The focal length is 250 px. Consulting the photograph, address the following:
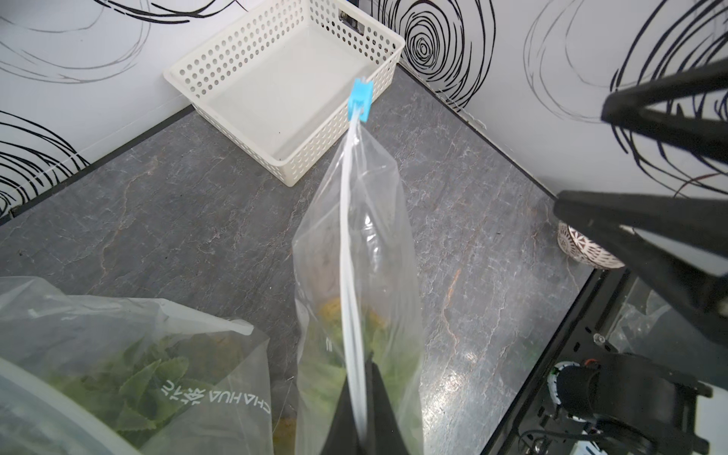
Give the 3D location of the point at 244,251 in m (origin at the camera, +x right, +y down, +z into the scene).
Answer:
(-0.186, 0.032, 0.404)

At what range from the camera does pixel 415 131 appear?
0.511 m

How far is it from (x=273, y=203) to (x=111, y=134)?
1.022 feet

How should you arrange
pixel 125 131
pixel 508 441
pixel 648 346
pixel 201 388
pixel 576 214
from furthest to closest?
pixel 125 131 → pixel 648 346 → pixel 508 441 → pixel 201 388 → pixel 576 214

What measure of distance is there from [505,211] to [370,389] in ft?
1.573

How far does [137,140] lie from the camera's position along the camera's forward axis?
1.524ft

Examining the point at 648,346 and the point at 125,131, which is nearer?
the point at 648,346

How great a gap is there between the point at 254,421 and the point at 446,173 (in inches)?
17.71

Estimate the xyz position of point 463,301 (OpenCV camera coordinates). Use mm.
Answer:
(164, 108, 410)

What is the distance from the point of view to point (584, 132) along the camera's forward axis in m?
0.436

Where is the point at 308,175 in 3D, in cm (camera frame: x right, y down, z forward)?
(-9.6, -9.2, 45.7)

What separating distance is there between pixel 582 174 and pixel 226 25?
2.292 feet

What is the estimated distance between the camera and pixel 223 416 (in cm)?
16.8

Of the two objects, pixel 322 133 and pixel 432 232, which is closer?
pixel 322 133

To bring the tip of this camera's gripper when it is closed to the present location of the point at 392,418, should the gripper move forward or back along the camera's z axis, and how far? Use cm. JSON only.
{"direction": "back", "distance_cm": 2.9}

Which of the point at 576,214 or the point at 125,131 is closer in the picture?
the point at 576,214

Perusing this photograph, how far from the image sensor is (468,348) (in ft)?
1.269

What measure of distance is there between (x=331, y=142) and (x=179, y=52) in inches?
11.61

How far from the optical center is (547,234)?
461mm

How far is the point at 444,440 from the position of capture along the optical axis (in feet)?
1.136

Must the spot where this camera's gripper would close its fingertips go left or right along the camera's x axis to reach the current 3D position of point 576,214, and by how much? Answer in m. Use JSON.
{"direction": "right", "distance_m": 0.100}

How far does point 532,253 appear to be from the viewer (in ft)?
1.466

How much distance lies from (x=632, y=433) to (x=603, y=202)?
32.8 centimetres

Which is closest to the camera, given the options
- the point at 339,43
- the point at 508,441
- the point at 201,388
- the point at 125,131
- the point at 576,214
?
the point at 576,214

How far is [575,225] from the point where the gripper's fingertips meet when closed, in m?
0.119

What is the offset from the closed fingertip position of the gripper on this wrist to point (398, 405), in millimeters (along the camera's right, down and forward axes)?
(44, 144, 207)

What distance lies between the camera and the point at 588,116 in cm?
41.9
